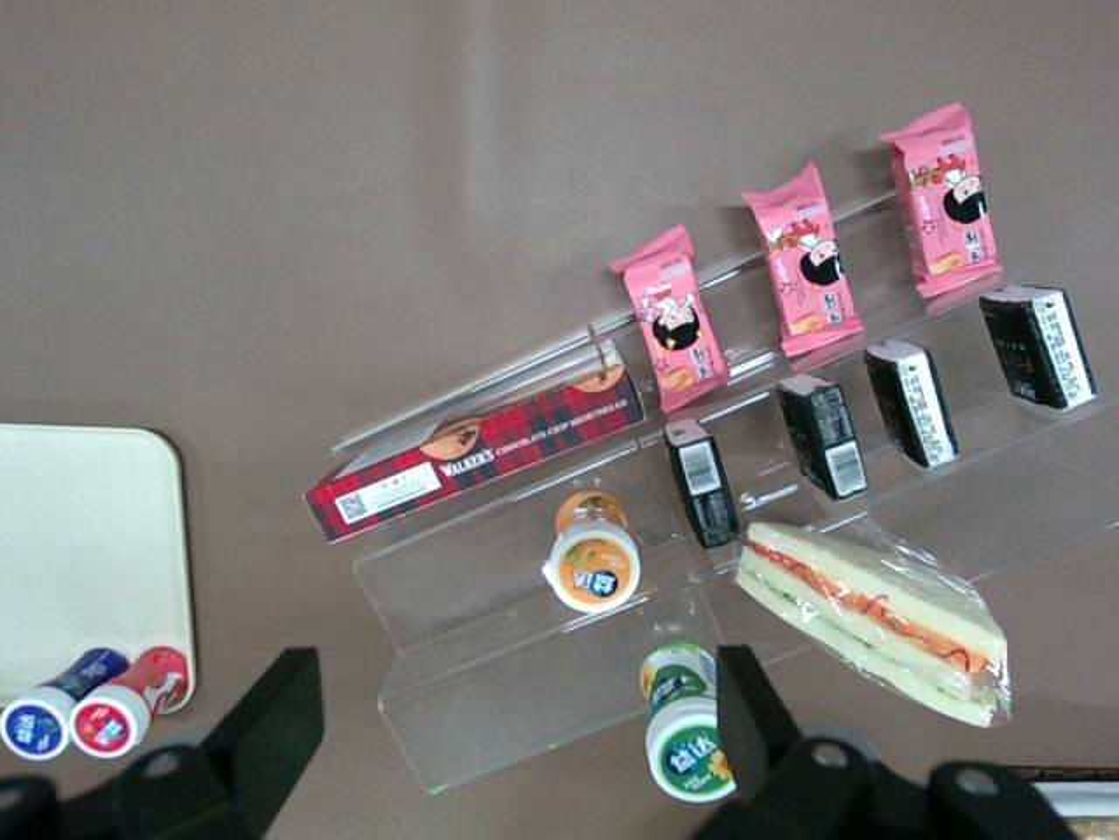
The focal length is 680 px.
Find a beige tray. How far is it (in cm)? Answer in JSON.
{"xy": [88, 543], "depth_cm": 59.3}
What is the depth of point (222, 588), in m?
0.600
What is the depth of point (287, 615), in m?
0.604
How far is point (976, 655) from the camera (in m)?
0.329
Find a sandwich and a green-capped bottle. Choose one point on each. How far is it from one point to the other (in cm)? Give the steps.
Sandwich: at (869, 602), depth ≈ 36.4 cm
Green-capped bottle: at (688, 734), depth ≈ 36.0 cm
Difference in the image plane ≈ 12.1 cm
Depth difference = 36.4 − 36.0 = 0.4 cm
Total distance = √(difference in the image plane² + depth difference²) = √(12.1² + 0.4²) = 12.1 cm
